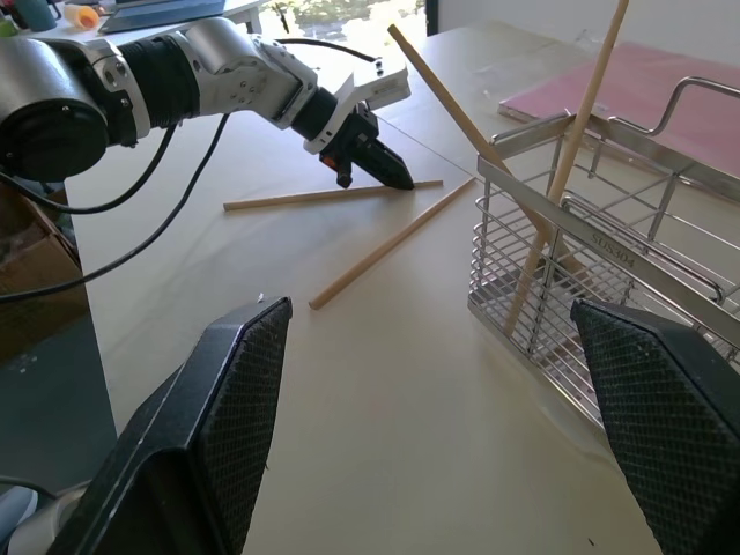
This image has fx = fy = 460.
Is it point <416, 312> or point <319, 179> that's closer to the camera?
point <416, 312>

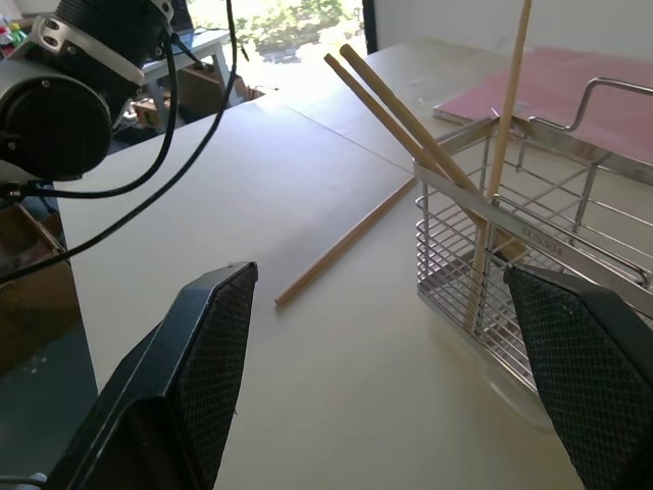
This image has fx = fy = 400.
Is it point <448, 123> or point <435, 364> that's closer to the camera?
point <435, 364>

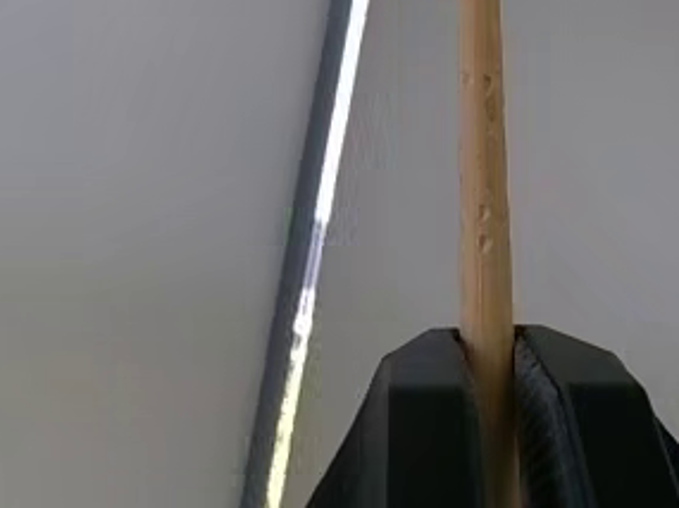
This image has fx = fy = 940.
Is it point <279, 261> or point <413, 351> that's closer to the camera?
point <413, 351>

